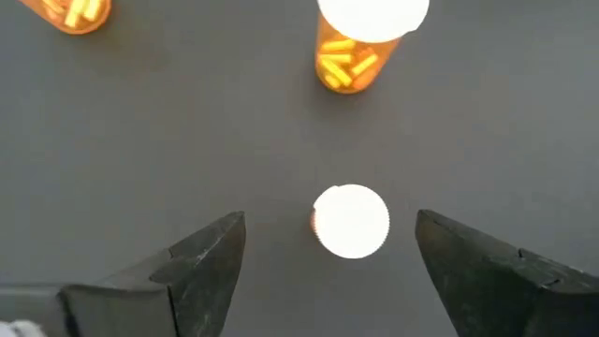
Would you mind estimating how wide the white cap at <350, 220> is?
Answer: 0.027 m, roughly.
how far away is the small orange bottle at <362, 26> from the camera in this shot
Answer: 0.120 m from the camera.
Can you tell how far the white cap at <350, 220> is from the camera?
Answer: Depth: 0.108 m.
